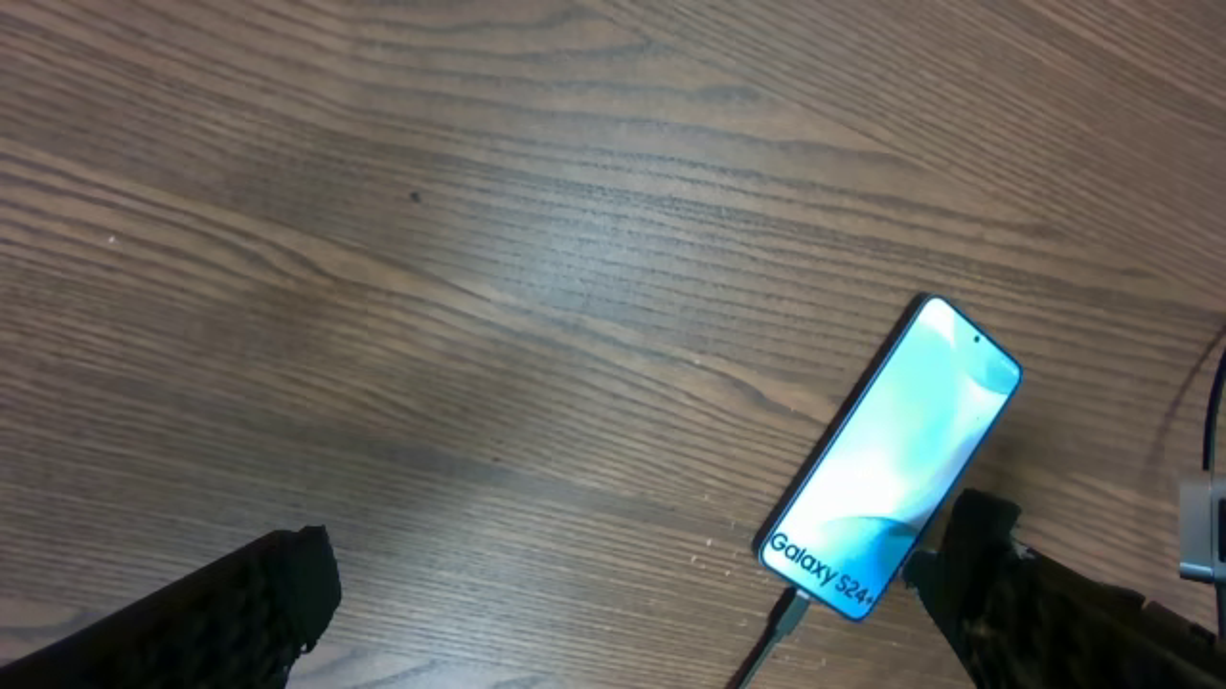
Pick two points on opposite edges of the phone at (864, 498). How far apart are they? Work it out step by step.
Physical size ≈ 15.6 cm
Edges: (803, 591), (977, 327)
Size in the image = √((977 - 803)² + (591 - 327)²) = 316 px
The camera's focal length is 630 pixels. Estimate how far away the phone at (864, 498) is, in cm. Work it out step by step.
Distance from the camera = focal length × physical size / size in the image = 630 × 15.6 / 316 = 31.1 cm
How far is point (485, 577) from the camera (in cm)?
27.0
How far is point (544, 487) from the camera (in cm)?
27.2
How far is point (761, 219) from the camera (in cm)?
28.2
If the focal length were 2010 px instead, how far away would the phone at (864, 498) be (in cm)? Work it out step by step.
Distance from the camera = focal length × physical size / size in the image = 2010 × 15.6 / 316 = 99.2 cm
